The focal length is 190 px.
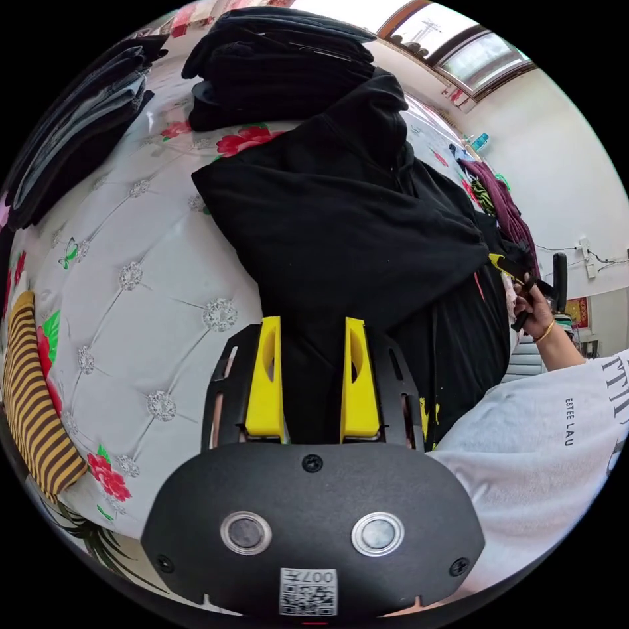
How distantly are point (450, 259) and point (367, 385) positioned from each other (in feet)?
0.763

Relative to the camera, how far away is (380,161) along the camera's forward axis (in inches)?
8.25

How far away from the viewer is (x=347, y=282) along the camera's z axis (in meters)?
0.161

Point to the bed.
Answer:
[148, 273]

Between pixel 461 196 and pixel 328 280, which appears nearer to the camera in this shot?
pixel 328 280

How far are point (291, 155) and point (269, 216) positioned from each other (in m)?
0.100

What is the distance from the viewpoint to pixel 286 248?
0.497ft

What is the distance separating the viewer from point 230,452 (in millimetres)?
46

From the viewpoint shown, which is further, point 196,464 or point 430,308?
point 430,308

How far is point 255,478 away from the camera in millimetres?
40

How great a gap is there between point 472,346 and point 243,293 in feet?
1.116

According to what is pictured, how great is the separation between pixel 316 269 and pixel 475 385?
1.035 feet

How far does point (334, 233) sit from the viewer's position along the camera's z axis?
16.3 cm

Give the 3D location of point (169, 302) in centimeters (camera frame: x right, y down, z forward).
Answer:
(-13.3, -1.2, 14.1)

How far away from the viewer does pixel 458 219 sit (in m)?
0.242

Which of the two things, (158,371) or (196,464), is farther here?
(158,371)

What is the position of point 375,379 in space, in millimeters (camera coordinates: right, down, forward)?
(28, 30, 80)

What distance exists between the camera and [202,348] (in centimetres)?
14.5
